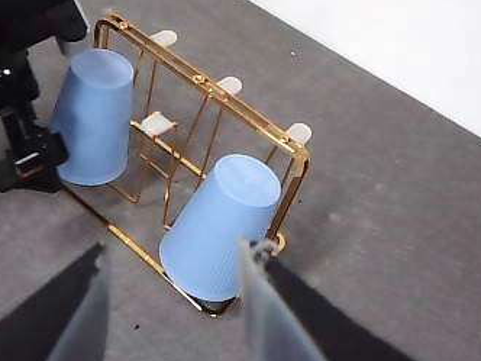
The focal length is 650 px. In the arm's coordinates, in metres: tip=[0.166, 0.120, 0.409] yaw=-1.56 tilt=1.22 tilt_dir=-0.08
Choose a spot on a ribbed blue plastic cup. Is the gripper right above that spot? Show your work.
Ribbed blue plastic cup: at (231, 208)
Going straight down, the gripper lands: below the picture
Error right in the picture ~ 0.099 m
Error up in the picture ~ 0.246 m
Picture right, in the arm's axes = (cos(yaw), sin(yaw)) = (cos(-1.56), sin(-1.56)) = (0.011, -1.000)
Picture up, in the arm's axes = (-sin(yaw), cos(yaw)) = (1.000, 0.011)
Move = error right * picture right + error up * picture up = 0.099 * (0.011, -1.000) + 0.246 * (1.000, 0.011) = (0.247, -0.096) m
New position = tip + move = (0.166, 0.120) + (0.247, -0.096) = (0.413, 0.024) m
Distance to move = sqrt(0.247**2 + (-0.096)**2) = 0.265 m
Lined up (within 0.02 m)? 0.265 >= 0.02, so no
